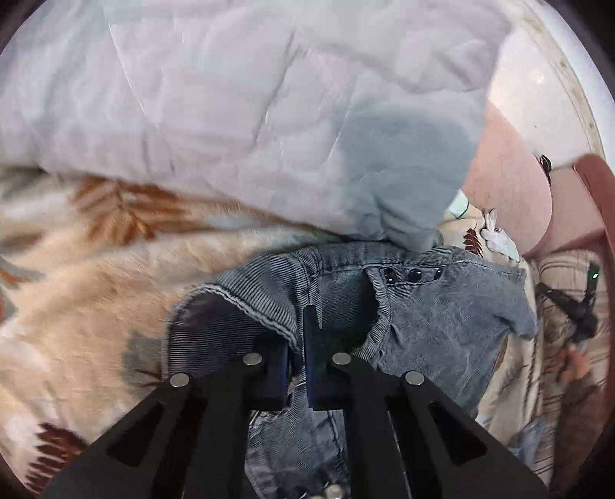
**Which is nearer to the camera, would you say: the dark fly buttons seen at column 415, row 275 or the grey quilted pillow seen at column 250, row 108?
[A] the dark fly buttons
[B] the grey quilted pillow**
B

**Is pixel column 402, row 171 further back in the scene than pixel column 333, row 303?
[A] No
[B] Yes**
A

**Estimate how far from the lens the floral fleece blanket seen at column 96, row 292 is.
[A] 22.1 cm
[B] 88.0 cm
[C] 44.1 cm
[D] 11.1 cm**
D

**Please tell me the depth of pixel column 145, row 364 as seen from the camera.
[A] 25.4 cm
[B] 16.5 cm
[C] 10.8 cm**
C

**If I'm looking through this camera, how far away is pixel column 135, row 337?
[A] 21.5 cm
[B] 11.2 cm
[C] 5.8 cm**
B

